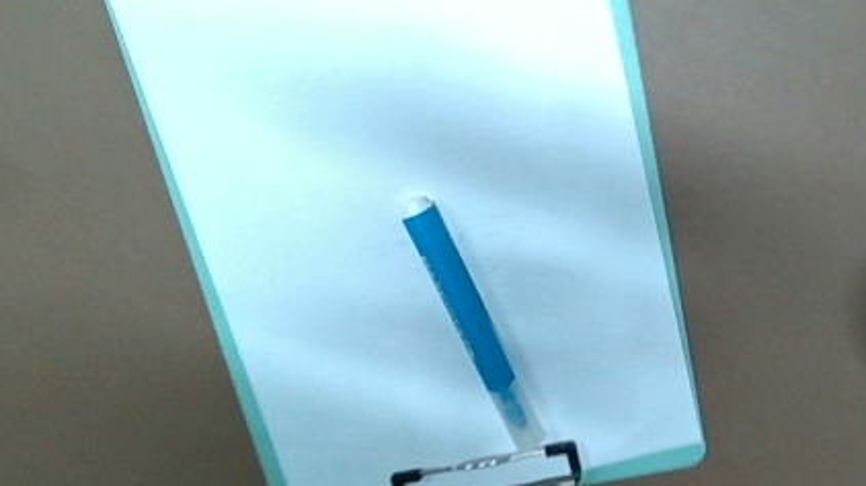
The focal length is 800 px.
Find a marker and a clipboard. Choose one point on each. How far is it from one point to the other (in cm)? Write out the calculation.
Marker: pixel (427, 230), depth: about 36.0 cm
Clipboard: pixel (364, 29), depth: about 34.6 cm
Gap in the image plane: about 9.1 cm
Depth gap = 36.0 - 34.6 = 1.4 cm
Total distance = sqrt(gap in the image plane^2 + depth gap^2) = sqrt(9.1^2 + 1.4^2) = 9.2 cm
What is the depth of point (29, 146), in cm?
36.4
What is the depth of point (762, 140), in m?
0.358
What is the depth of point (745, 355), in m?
0.386
